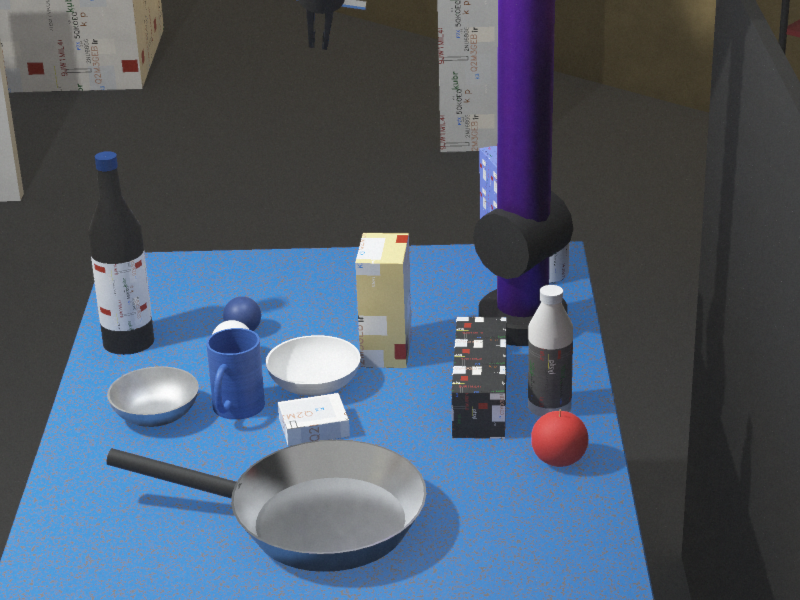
| range to the ball at x=243, y=312 (feet) | 8.2 |
| the bowl at x=153, y=395 depth value (feet) | 7.8 |
| closest to lens, the box at x=313, y=419 or the point at x=298, y=27 | box at x=313, y=419 |
| the pan at x=312, y=500 camera depth (feet) | 7.1 |
| spatial distance the point at x=474, y=394 to the pan at x=312, y=500 (feet) | 0.9 |
